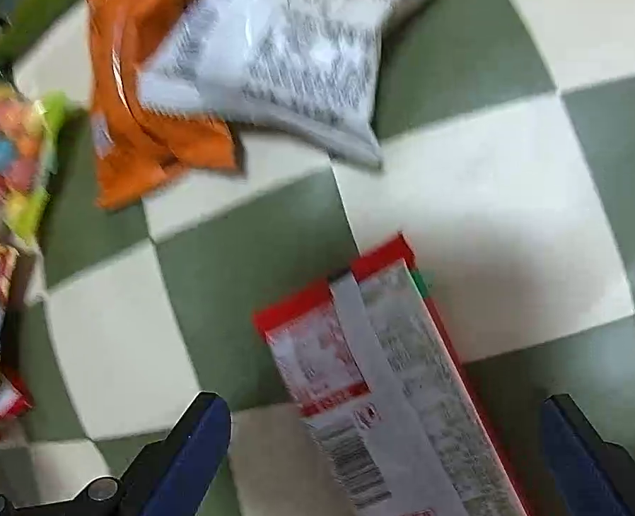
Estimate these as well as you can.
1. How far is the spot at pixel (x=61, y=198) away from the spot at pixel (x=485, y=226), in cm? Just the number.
19.4
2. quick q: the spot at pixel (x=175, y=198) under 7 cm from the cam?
no
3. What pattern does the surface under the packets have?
Green and off-white checks
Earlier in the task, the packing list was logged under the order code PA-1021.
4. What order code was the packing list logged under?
PA-1021
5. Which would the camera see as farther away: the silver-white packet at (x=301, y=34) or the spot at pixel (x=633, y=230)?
silver-white packet at (x=301, y=34)
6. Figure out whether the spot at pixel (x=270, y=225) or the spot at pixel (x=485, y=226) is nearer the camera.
spot at pixel (x=485, y=226)
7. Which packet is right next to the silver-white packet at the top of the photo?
The orange packet is right next to the silver-white packet.
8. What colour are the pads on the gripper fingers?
The pads on the gripper fingers are dark blue.
